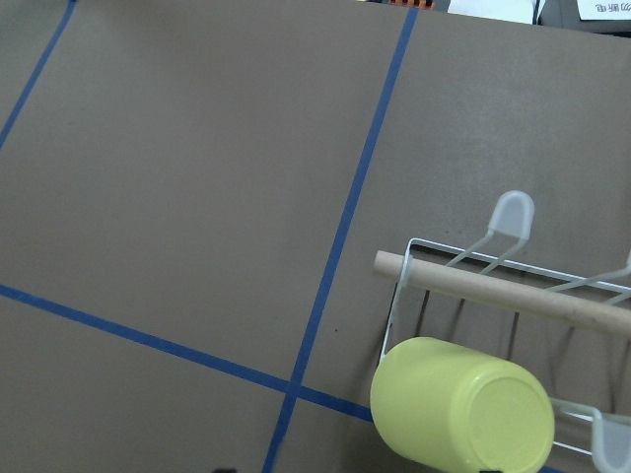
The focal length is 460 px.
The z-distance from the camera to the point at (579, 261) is 14.9 in.
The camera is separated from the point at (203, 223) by 17.2 in.
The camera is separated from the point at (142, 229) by 17.5 in.
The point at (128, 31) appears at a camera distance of 20.6 in.
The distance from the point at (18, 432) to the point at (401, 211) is 15.5 in.
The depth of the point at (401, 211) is 16.3 in.
